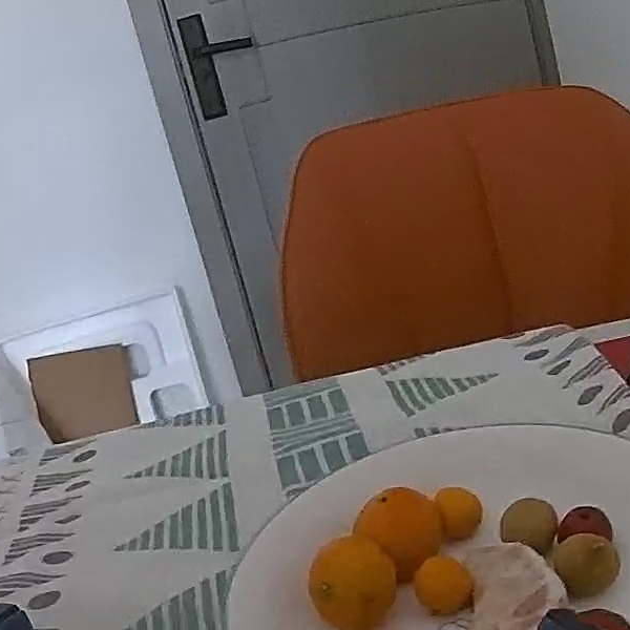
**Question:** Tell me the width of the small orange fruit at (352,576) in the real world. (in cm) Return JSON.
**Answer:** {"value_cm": 3.7}

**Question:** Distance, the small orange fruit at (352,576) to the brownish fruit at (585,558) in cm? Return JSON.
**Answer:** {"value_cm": 9.6}

